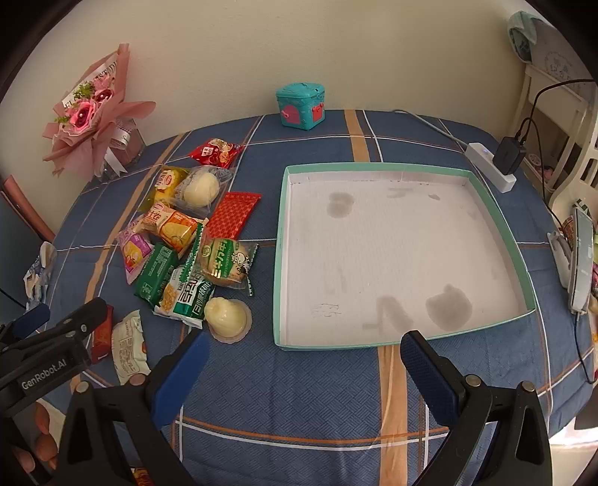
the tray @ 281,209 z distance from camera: 0.254 m
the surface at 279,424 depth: 0.167 m
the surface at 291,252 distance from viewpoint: 0.256 m
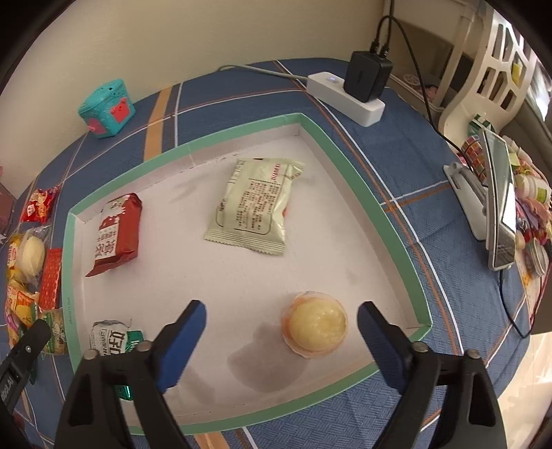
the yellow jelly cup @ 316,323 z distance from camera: 0.111 m
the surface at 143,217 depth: 0.179 m
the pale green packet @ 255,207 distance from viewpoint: 0.158 m
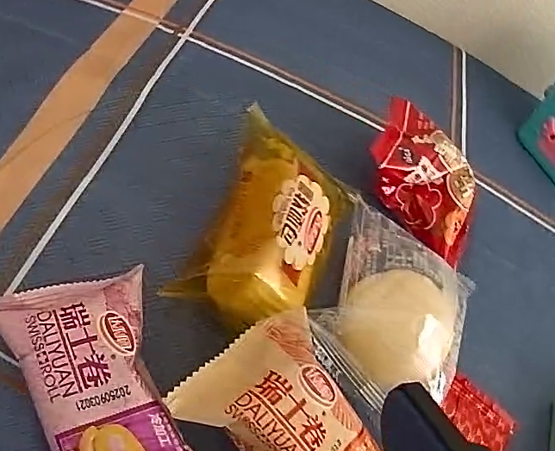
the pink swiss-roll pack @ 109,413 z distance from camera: 0.165 m
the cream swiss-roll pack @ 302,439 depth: 0.174 m
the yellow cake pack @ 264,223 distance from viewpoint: 0.216 m
